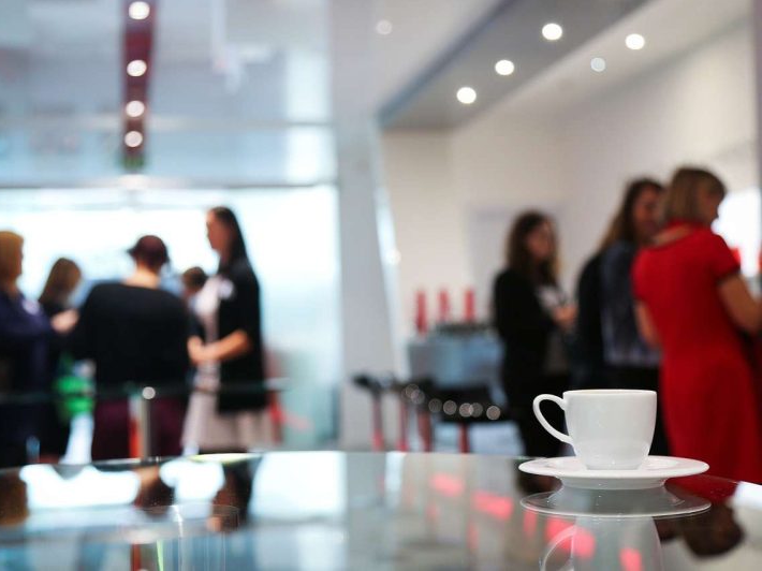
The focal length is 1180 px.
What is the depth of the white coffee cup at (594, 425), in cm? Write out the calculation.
Endpoints: (532, 410), (656, 410)
Physical size ≈ 11.8 cm
Size in pixels = 656 − 532 = 124 px
Distance from the camera = focal length × physical size / size in pixels = 1180 × 11.8 / 124 = 112.3 cm
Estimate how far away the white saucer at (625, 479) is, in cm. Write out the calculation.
Endpoints: (518, 468), (709, 468)
Physical size ≈ 18.2 cm
Size in pixels = 709 − 518 = 191 px
Distance from the camera = focal length × physical size / size in pixels = 1180 × 18.2 / 191 = 112.4 cm
